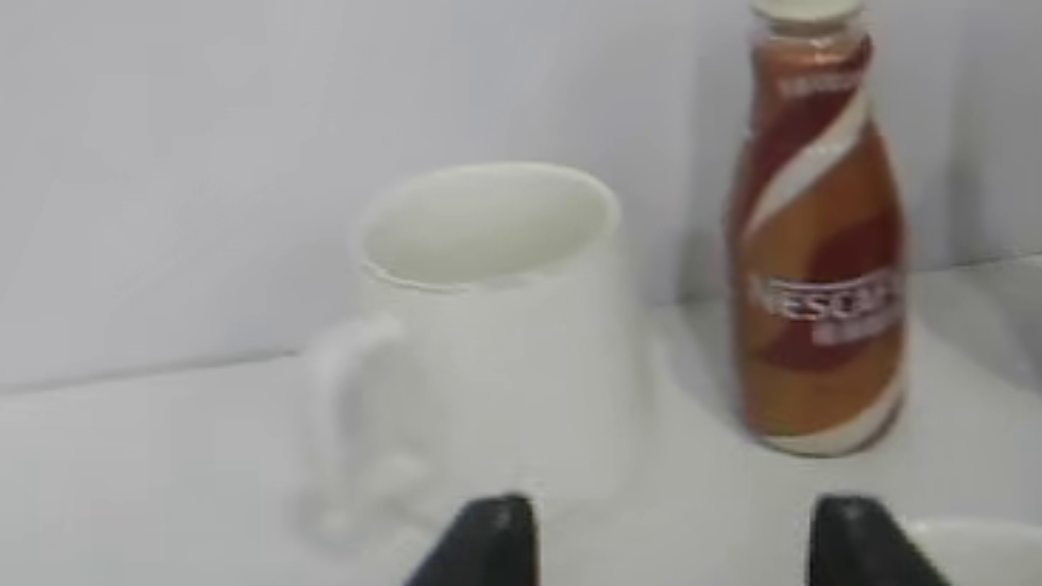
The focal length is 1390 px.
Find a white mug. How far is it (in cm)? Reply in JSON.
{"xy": [494, 369], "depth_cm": 39.2}
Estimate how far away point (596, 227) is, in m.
0.429
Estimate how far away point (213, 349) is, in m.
0.517
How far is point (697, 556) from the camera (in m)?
0.405
